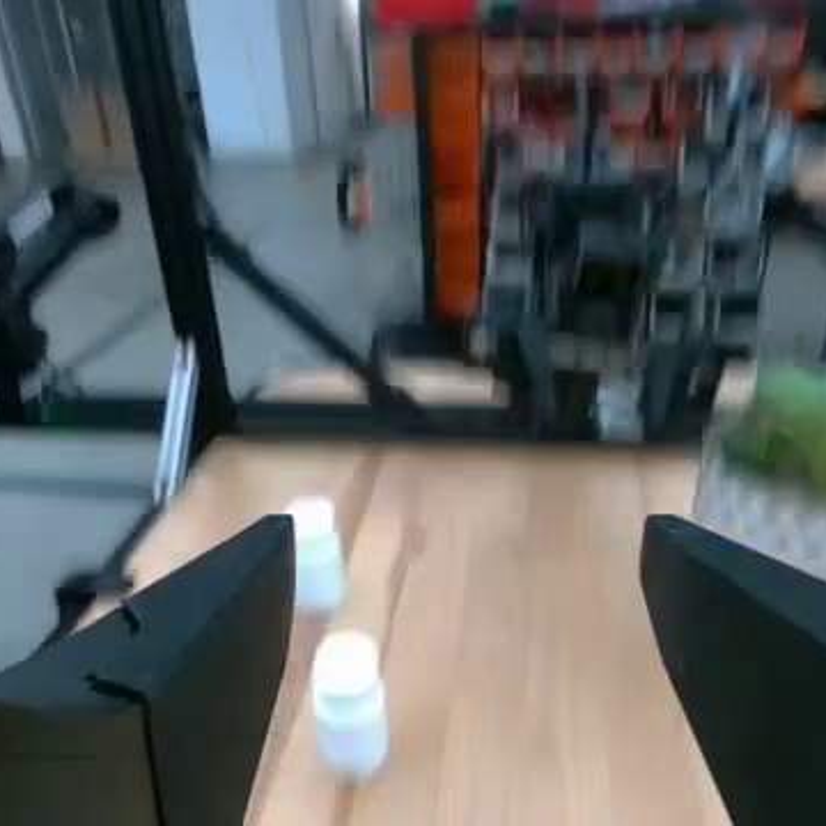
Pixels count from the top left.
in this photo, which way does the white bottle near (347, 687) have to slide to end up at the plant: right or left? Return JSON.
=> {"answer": "right"}
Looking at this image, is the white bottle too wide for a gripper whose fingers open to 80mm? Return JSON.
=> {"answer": false}
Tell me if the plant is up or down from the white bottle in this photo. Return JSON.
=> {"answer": "up"}
